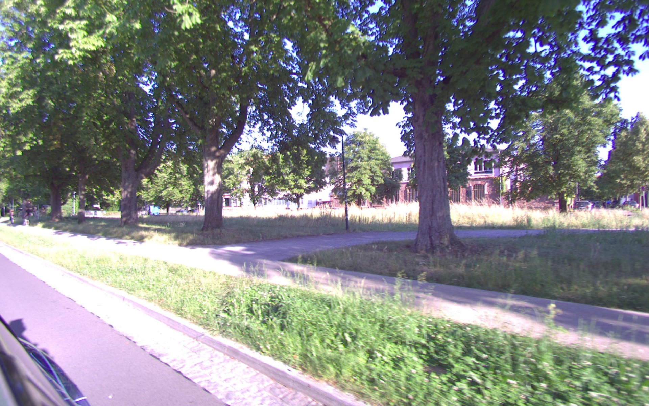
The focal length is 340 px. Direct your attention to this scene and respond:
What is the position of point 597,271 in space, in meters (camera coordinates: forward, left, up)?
(5.19, -4.27, -1.05)

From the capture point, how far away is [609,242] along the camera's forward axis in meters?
7.43

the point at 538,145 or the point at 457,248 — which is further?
the point at 538,145

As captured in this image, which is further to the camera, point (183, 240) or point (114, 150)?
point (114, 150)

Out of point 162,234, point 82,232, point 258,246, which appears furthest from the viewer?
point 82,232

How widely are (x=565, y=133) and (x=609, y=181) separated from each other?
5.85m

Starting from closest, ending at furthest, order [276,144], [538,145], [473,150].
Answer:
1. [473,150]
2. [276,144]
3. [538,145]

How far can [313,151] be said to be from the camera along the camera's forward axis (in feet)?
48.7

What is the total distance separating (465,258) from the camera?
22.1 feet

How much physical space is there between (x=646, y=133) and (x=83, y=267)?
48.4 meters

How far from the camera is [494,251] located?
701 centimetres

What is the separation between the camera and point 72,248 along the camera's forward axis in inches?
478

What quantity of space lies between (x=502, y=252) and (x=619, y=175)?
82.2 feet

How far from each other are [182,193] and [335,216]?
1906 inches

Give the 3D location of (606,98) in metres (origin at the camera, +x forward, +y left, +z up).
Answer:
(7.36, -6.27, 2.19)

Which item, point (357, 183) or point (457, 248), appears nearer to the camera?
point (457, 248)

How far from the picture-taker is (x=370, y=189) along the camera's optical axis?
36594mm

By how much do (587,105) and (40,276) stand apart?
1490 cm

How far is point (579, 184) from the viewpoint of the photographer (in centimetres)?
2420

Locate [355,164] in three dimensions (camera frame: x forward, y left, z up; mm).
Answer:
(36807, -3933, 3964)

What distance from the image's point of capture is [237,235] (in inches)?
519

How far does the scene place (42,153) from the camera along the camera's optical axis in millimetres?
27201

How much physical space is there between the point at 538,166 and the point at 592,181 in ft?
11.0
